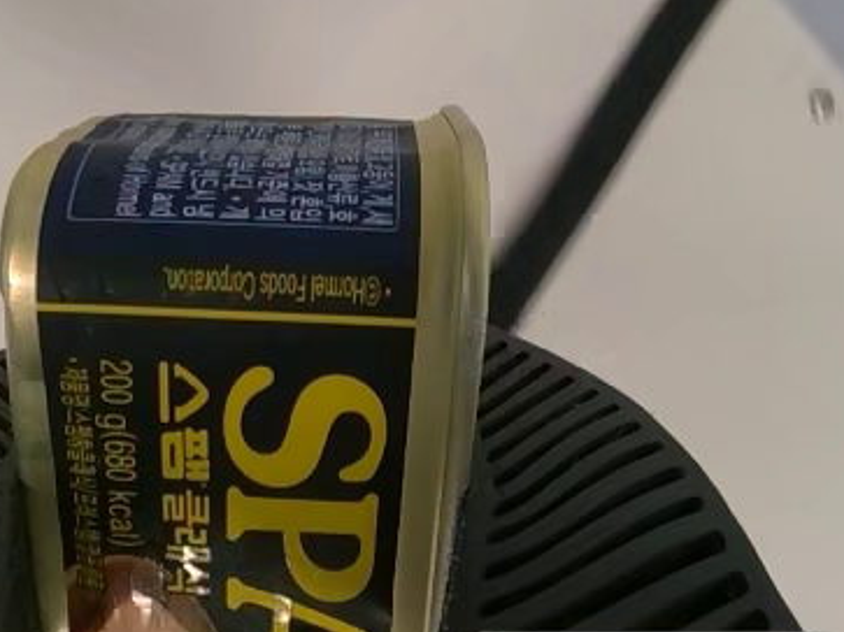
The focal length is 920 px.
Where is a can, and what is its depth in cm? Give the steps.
Location: (242, 296)
Endpoints: (22, 472), (466, 472)
Apparent span = 466 − 22 = 444 px
Real span ≈ 4.5 cm
Depth = focal length × real span / apparent span = 920 × 4.5 / 444 = 9.3 cm
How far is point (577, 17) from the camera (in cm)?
36.4
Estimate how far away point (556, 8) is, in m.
0.361
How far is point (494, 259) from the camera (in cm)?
34.9
